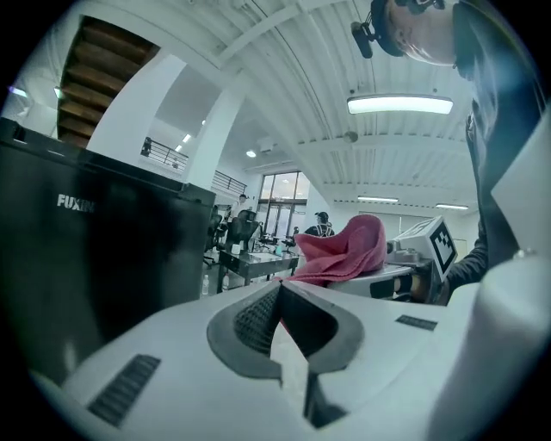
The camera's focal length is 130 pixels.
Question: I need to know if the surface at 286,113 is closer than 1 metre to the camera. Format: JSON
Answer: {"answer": false}

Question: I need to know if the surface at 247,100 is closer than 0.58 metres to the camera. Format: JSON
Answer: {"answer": false}

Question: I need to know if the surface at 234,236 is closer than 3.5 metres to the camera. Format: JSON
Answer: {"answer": true}

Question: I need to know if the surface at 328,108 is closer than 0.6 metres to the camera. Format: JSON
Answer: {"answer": false}

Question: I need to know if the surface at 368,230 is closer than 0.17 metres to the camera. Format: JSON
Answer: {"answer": true}

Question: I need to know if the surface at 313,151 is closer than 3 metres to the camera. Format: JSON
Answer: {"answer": true}

